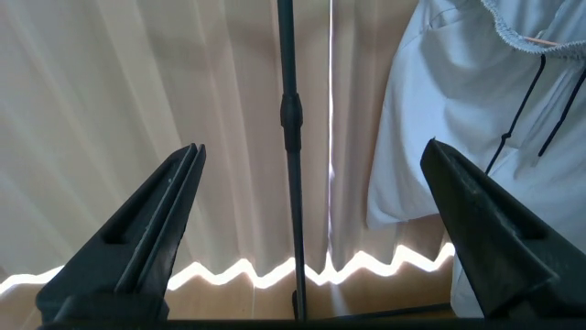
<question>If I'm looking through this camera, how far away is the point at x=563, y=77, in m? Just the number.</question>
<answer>0.371</answer>
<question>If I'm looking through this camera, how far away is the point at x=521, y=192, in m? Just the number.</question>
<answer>0.447</answer>
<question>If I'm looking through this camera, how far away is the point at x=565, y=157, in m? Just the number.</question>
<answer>0.391</answer>
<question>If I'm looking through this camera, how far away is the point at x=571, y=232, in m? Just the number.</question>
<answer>0.433</answer>
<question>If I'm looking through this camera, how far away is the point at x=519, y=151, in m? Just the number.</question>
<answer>0.447</answer>
